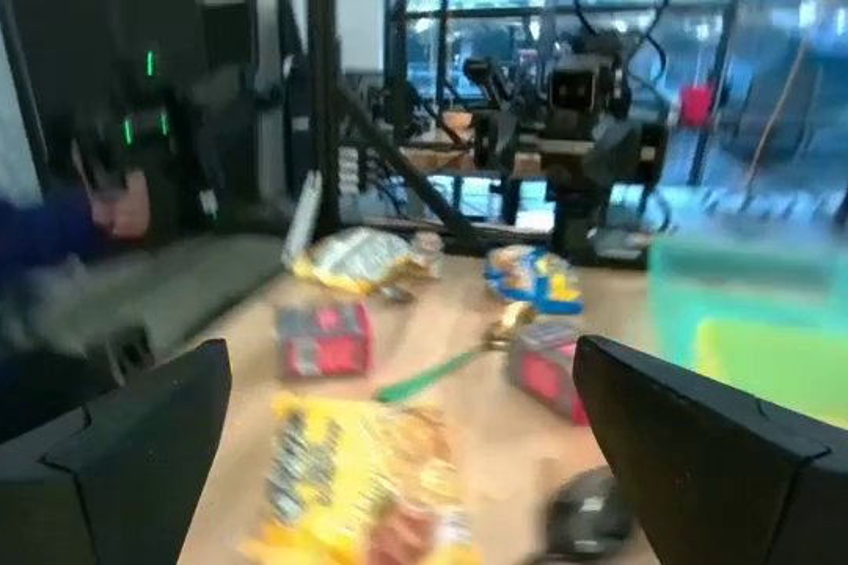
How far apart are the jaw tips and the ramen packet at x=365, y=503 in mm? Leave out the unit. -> 181
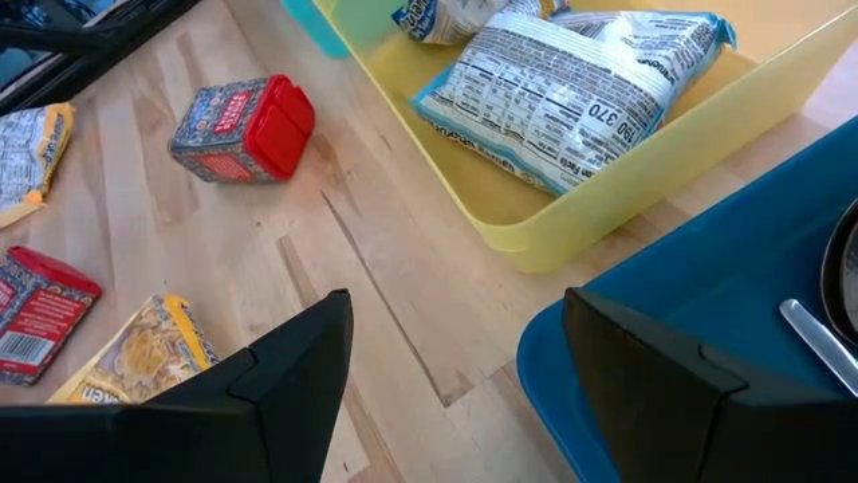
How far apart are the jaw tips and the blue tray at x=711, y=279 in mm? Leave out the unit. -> 127
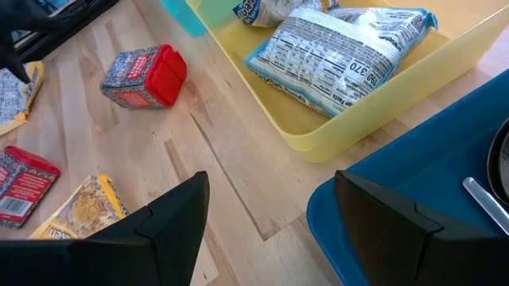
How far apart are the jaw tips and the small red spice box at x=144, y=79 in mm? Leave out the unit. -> 232
